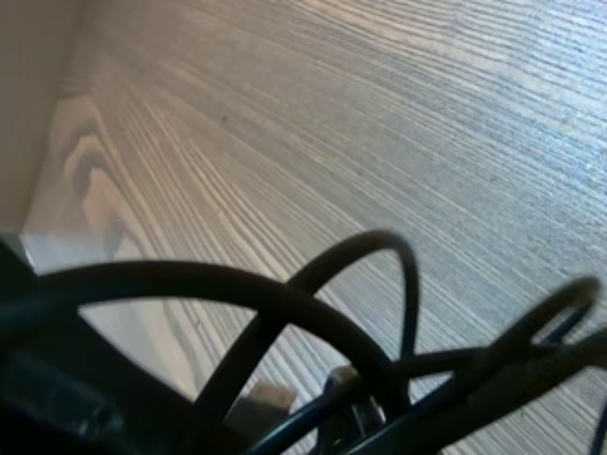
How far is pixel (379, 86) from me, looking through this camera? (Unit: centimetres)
30.2
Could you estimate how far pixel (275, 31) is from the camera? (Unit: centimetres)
39.3
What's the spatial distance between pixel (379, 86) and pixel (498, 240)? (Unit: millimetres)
113
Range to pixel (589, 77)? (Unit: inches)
8.1
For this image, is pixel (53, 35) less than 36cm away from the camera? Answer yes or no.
No.
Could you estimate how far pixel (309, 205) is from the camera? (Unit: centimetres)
33.7
